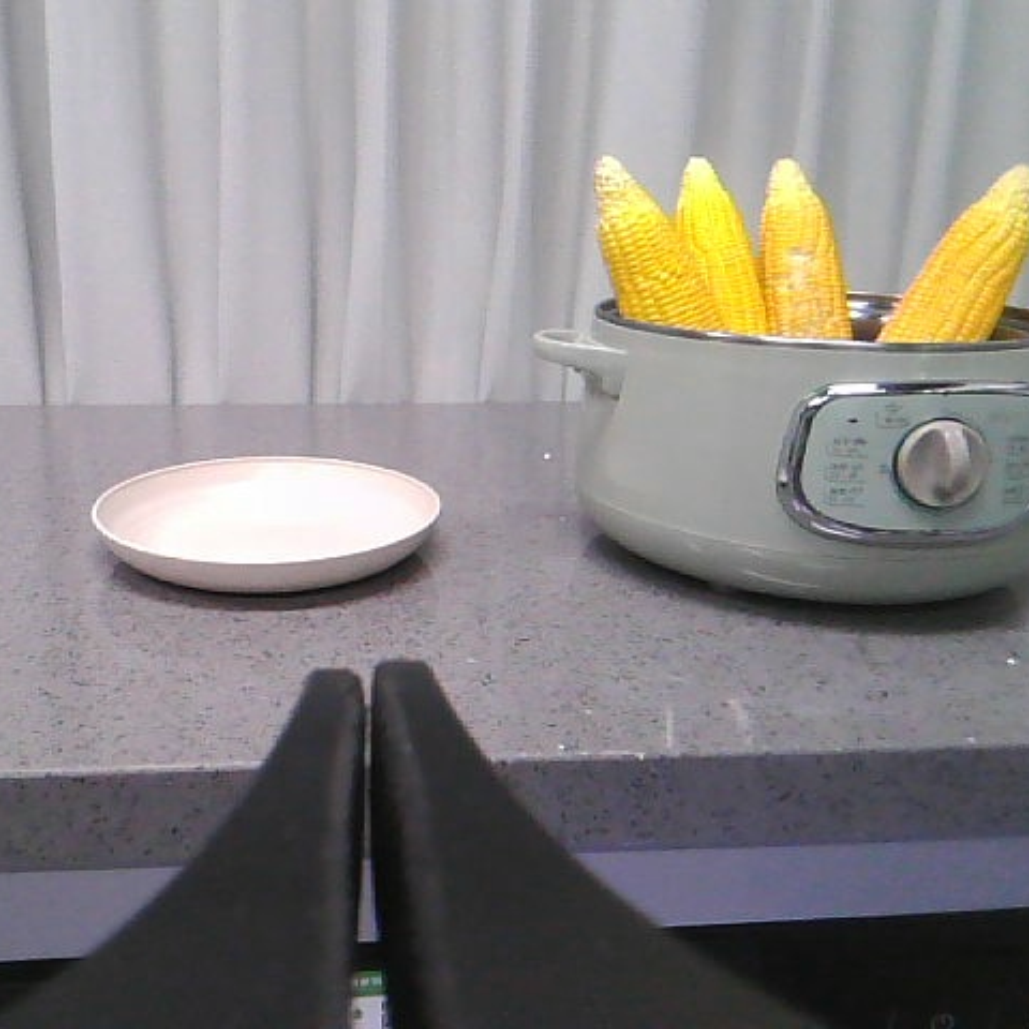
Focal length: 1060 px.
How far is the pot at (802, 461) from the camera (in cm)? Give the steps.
Actual size ≈ 12.1 cm
Edge pixels: (802, 339), (802, 597)
Size in the image = 597 - 339 = 258 px
Distance from the camera = focal length * actual size / size in the image = 1060 * 12.1 / 258 = 49.7 cm
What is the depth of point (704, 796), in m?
0.40
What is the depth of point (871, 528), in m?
0.48
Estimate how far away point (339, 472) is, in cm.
67.6
